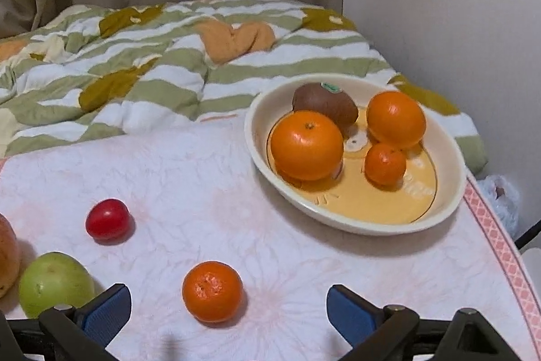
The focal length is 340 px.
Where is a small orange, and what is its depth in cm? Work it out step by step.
Location: (212, 291)
Opposite edges: (204, 262), (221, 323)
Span in pixels = sqrt((221 - 204)^2 + (323 - 262)^2) = 63 px
Actual span ≈ 3.8 cm
Depth = focal length * actual span / span in pixels = 340 * 3.8 / 63 = 20.5 cm
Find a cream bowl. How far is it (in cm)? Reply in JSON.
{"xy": [443, 184], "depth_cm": 25.4}
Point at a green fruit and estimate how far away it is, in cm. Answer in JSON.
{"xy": [55, 283], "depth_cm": 17.8}
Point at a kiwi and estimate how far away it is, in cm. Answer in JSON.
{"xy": [326, 102], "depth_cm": 28.1}
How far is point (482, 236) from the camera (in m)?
0.232
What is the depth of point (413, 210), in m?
0.250
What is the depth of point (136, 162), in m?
0.297
